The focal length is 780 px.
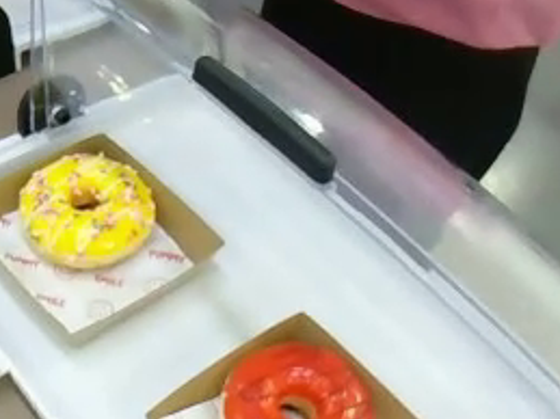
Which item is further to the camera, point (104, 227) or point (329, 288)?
point (329, 288)

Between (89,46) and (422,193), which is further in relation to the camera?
(89,46)

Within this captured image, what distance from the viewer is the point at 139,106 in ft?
2.099

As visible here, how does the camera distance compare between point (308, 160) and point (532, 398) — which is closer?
point (308, 160)

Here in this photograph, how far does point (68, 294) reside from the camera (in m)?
0.507

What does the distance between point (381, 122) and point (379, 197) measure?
6.4 cm

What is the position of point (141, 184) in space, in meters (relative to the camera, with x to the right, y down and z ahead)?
(-0.098, -0.019, 0.553)

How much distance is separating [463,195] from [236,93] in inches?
4.74

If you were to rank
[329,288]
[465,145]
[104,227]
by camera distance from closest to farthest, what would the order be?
[104,227]
[329,288]
[465,145]

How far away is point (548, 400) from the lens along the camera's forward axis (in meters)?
0.307

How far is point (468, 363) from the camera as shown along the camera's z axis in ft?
1.748

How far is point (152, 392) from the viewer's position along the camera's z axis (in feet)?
1.535

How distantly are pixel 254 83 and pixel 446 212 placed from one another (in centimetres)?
11.4

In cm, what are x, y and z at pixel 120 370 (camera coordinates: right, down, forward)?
(-10.0, 10.0, 47.5)

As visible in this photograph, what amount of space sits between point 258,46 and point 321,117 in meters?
0.073

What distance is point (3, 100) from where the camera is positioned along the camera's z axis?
64.2 cm

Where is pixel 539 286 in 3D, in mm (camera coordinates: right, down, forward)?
(122, 33, 353)

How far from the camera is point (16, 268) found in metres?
0.514

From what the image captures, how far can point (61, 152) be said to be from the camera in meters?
0.567

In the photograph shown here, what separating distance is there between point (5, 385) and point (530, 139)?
2.171 metres

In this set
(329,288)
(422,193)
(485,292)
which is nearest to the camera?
(485,292)

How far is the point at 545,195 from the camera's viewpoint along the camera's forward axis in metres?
2.212

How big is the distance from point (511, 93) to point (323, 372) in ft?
1.935
